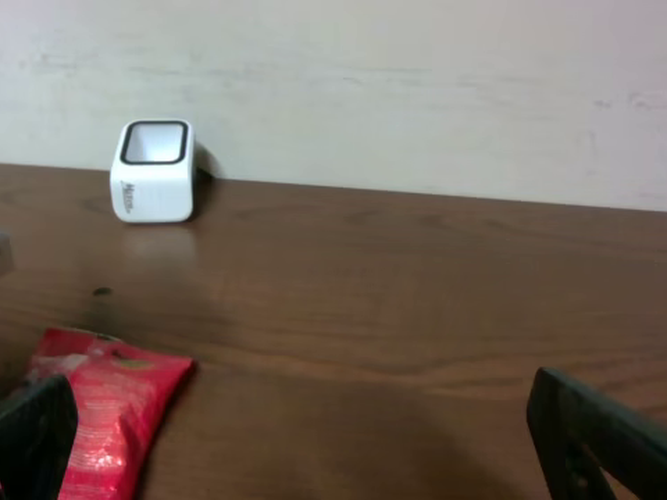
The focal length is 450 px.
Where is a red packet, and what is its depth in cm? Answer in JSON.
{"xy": [124, 379], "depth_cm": 26.8}
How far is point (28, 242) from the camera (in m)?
0.467
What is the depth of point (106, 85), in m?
0.579
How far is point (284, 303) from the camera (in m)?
0.387
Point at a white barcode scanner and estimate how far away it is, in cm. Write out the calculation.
Position in the image: (152, 171)
Endpoints: (111, 170), (193, 170)
Apparent size = 193 - 111 = 82 px
Actual size: about 8.7 cm
Depth = focal length * actual size / apparent size = 450 * 8.7 / 82 = 47.7 cm
